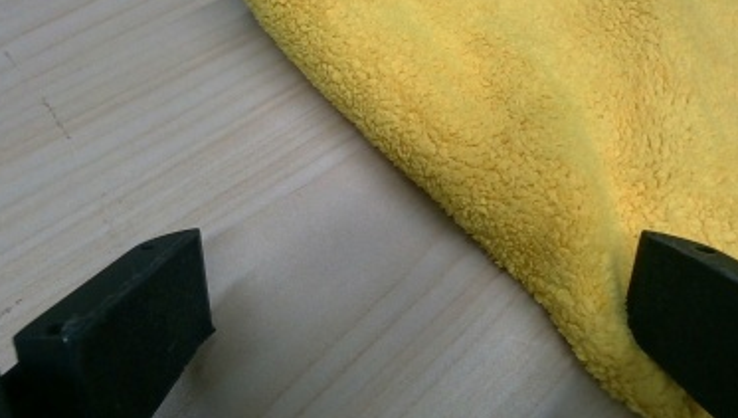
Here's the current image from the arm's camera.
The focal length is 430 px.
Q1. Which of the fluffy yellow cloth at x=553, y=105 and the pale wooden worktop at x=155, y=127 is at the front, depth-wise?
A1. the fluffy yellow cloth

Q2. What depth would a depth sensor at the camera report for the spot at x=137, y=139?
A2. 124mm

Q3. If I'm looking through this camera, how far away is the spot at x=357, y=70?
A3. 117mm

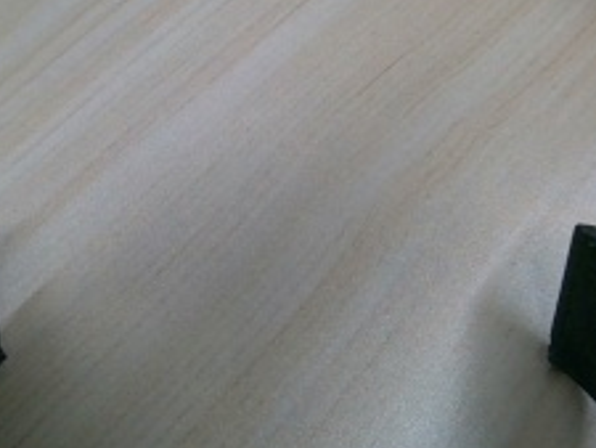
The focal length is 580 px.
Q4. Which of the spot at x=531, y=136 and the spot at x=25, y=279 is at the front, depth-wise?
A4. the spot at x=25, y=279

Q5. What depth would a depth sensor at the camera report for the spot at x=472, y=375?
A5. 104mm

Q6. If I'm looking through this camera, how far away is the spot at x=459, y=46?
A6. 134mm

